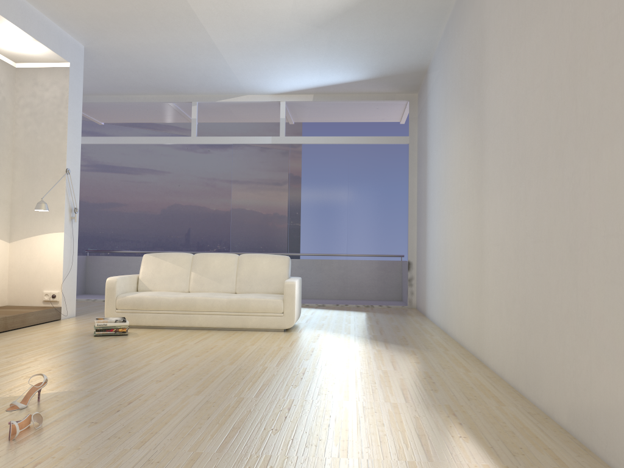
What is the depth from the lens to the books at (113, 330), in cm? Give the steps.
Opposite edges: (94, 330), (128, 330)
True size parallel to the image plane ≈ 34.9 cm
Size in the image = 128 - 94 = 34 px
Focal length ≈ 540 px
Distance = focal length · true size / size in the image = 540 · 34.9 / 34 = 554.3 cm
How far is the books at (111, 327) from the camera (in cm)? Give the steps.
Opposite edges: (94, 327), (128, 326)
True size parallel to the image plane ≈ 35.2 cm
Size in the image = √((128 - 94)² + (327 - 326)²) = 34 px
Distance = focal length · true size / size in the image = 540 · 35.2 / 34 = 559.1 cm
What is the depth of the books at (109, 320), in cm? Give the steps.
Opposite edges: (94, 320), (126, 319)
True size parallel to the image plane ≈ 32.9 cm
Size in the image = √((126 - 94)² + (320 - 319)²) = 32 px
Distance = focal length · true size / size in the image = 540 · 32.9 / 32 = 555.2 cm
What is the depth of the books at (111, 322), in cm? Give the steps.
Opposite edges: (94, 322), (128, 322)
True size parallel to the image plane ≈ 35.3 cm
Size in the image = 128 - 94 = 34 px
Distance = focal length · true size / size in the image = 540 · 35.3 / 34 = 560.6 cm
